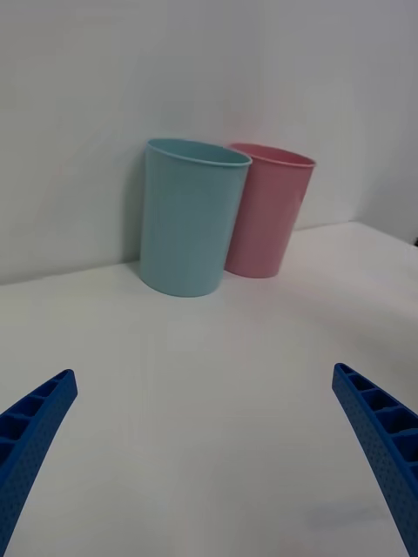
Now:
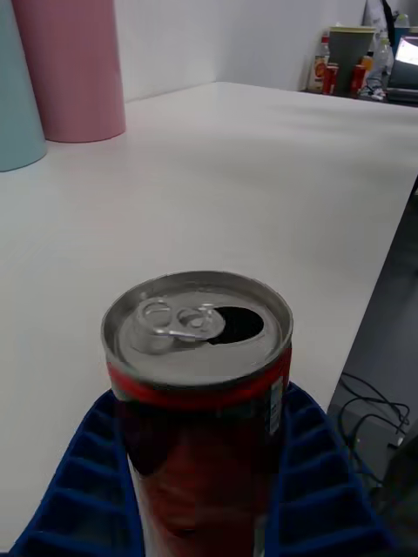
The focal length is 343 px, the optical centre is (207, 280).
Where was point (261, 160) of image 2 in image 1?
[398, 343]
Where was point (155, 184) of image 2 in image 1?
[308, 348]
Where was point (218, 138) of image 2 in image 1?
[357, 302]
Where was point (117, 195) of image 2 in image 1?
[278, 352]
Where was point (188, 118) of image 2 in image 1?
[330, 268]
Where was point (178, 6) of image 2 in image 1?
[341, 168]
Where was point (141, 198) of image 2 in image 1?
[298, 363]
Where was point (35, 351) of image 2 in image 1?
[236, 510]
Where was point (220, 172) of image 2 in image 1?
[362, 349]
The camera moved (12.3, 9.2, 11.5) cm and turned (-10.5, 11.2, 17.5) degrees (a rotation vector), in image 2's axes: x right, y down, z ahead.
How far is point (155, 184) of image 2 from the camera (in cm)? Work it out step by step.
Same point in image 1: (308, 348)
Lens distortion: small
With the camera's turn undone = (308, 348) rotated by (10.5, -11.2, -17.5) degrees = (244, 262)
Shift in x = 244 − 155 = 89 px
Pixels from centre = 244 − 207 = 37 px
Depth = (focal length × move right − pixels from centre × move ahead) ÷ shift = (343 × 12.3 − 37 × 11.5) ÷ 89 = (4218.9 − 425.5) ÷ 89 = 3793.4 ÷ 89 = 42.6 cm
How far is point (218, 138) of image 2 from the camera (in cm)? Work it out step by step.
Same point in image 1: (357, 302)
Lens distortion: small
With the camera's turn undone = (357, 302) rotated by (10.5, -11.2, -17.5) degrees = (275, 206)
Shift in y = 206 − 138 = 68 px
Pixels from centre = 206 − 280 = -74 px
Depth = (focal length × move down − pixels from centre × move ahead) ÷ shift = (343 × 9.2 − (-74) × 11.5) ÷ 68 = (3155.6 − (-851)) ÷ 68 = 4006.6 ÷ 68 = 58.9 cm
